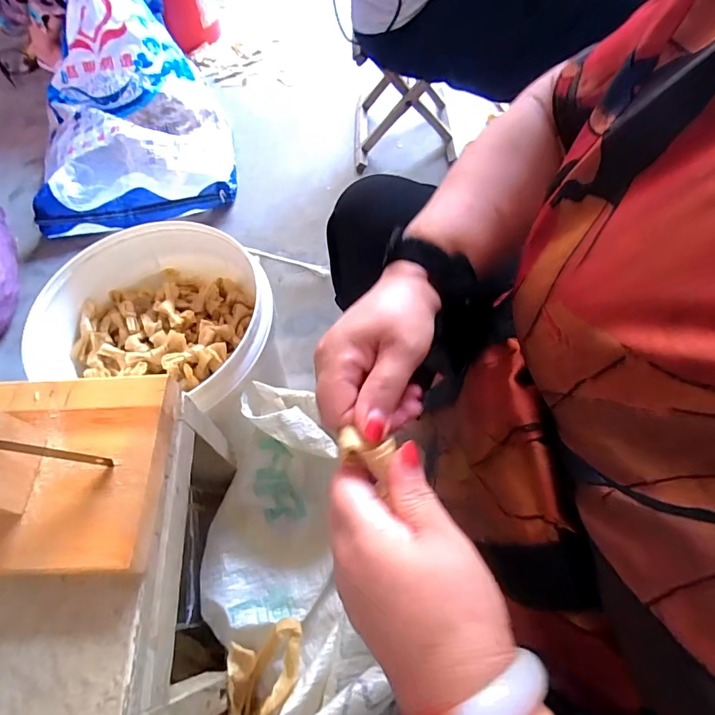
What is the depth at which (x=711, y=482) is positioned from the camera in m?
0.173

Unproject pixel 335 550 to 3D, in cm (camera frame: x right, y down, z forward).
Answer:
(-1.1, 9.5, 23.6)

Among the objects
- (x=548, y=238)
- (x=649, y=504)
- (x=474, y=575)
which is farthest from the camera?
(x=548, y=238)

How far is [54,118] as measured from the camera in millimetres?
1188

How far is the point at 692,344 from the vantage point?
6.82 inches

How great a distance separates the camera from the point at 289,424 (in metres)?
0.503

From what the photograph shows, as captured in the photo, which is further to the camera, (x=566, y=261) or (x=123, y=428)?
(x=123, y=428)

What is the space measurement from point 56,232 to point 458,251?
110.7 cm

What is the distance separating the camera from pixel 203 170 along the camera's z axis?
1055 mm

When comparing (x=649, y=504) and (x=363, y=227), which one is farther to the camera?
(x=363, y=227)

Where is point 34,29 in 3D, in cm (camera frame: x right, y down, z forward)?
(-99.4, -100.9, 126.6)

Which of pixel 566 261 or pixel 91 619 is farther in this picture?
pixel 91 619

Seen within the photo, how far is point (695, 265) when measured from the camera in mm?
176

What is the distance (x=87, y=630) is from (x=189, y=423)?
166 millimetres

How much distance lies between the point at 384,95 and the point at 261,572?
115.6 cm

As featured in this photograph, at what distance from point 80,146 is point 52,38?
608 mm

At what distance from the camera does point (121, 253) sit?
2.096 ft

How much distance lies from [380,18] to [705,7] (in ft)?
2.438

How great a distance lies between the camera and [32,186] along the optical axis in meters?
1.170

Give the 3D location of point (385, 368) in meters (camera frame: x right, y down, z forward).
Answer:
(0.015, 0.005, 0.262)

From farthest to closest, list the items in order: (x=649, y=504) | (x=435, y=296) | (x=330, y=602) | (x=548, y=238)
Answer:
1. (x=330, y=602)
2. (x=435, y=296)
3. (x=548, y=238)
4. (x=649, y=504)

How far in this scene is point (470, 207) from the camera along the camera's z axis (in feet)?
1.033

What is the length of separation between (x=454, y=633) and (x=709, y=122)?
0.240 metres
